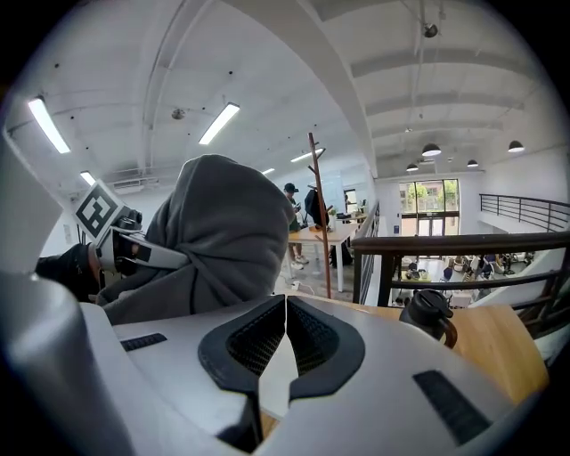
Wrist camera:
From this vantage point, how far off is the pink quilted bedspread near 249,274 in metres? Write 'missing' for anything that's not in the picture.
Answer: missing
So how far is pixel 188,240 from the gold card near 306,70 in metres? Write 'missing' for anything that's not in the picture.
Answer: missing
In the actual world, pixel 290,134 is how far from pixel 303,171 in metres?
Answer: 1.658 m.
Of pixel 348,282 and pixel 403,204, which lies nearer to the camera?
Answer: Pixel 348,282.
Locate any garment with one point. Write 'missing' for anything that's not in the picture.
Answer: 208,240
